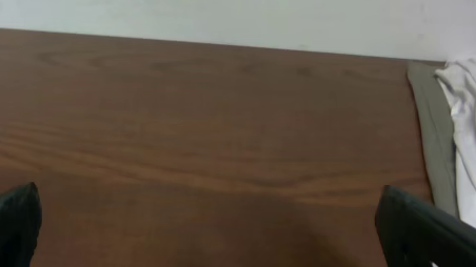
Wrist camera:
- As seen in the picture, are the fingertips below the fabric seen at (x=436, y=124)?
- yes
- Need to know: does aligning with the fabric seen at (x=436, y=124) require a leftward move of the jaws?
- no
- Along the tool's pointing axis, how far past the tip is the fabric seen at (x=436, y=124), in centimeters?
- 28.6 cm
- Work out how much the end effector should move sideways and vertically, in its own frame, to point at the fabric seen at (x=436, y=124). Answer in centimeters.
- 27.6 cm right, then 14.2 cm down
